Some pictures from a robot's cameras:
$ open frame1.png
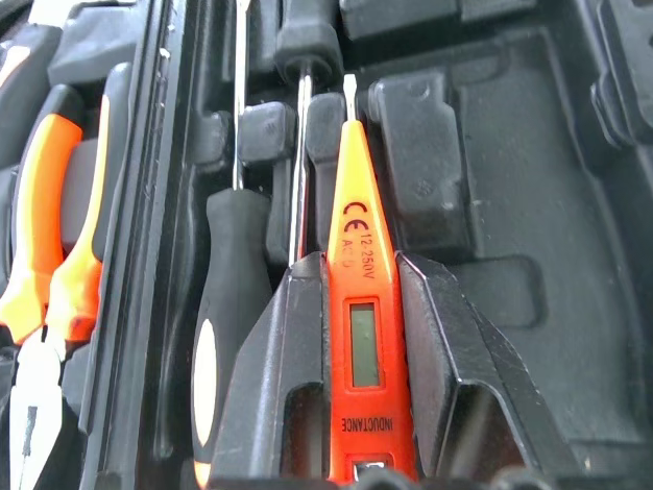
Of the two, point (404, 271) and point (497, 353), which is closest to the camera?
point (497, 353)

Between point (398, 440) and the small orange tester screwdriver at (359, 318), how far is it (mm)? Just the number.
24

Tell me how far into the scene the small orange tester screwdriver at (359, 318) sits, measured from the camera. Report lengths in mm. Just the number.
87

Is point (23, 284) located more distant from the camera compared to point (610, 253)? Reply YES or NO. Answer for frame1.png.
YES

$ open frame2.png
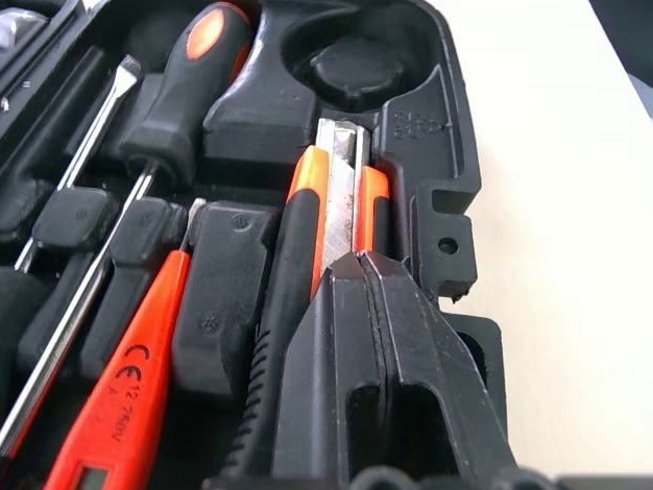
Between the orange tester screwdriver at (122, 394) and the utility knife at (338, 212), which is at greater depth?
utility knife

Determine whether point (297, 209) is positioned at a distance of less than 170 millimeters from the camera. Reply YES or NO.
YES

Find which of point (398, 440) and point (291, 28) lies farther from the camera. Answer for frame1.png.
point (291, 28)

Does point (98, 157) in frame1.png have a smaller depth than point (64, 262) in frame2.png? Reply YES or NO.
NO

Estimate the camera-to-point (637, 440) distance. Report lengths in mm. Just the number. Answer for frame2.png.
103

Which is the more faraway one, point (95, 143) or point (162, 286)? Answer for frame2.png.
point (95, 143)

